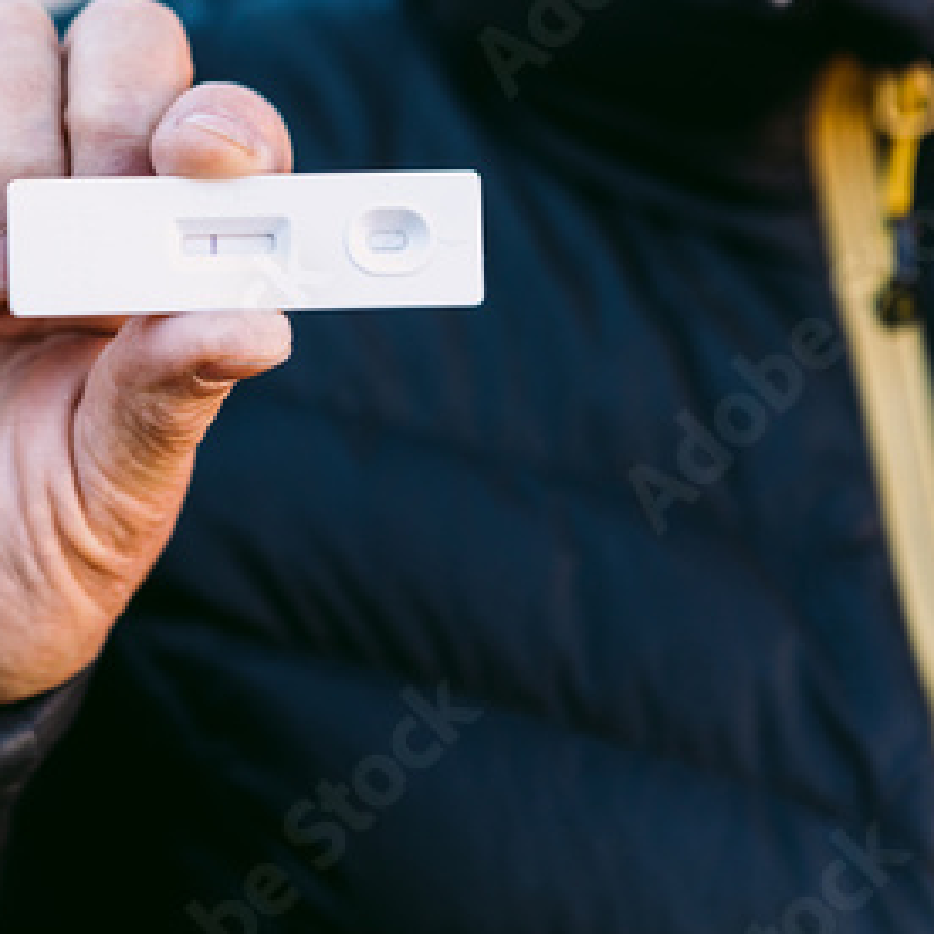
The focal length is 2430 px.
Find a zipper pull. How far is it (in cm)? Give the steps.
Pixel: (905, 137)
Edge pixels: (898, 326), (912, 65)
Apparent size = √((912 - 898)² + (326 - 65)²) = 261 px
True size ≈ 4.9 cm
Depth = focal length · true size / apparent size = 2430 · 4.9 / 261 = 45.6 cm
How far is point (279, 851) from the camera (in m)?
0.470
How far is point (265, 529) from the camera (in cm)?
47.5
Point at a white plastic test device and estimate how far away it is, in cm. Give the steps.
Pixel: (245, 241)
Edge pixels: (8, 248), (478, 238)
Apparent size = √((478 - 8)² + (248 - 238)²) = 470 px
True size ≈ 6.9 cm
Depth = focal length · true size / apparent size = 2430 · 6.9 / 470 = 35.7 cm
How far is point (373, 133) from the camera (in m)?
0.506
